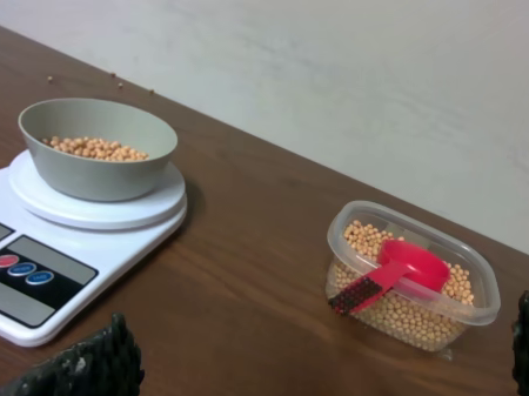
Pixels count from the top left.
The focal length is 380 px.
The lateral correction needed for the scale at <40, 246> is to the left.
Laterally, the red scoop lies away from the gripper tips by 7.9 centimeters to the right.
The TCP must translate sideways to align with the bowl at <95, 180>, by 16.8 centimeters to the left.
The along-axis distance from the fingertips to the red scoop works out to 20.7 centimeters.
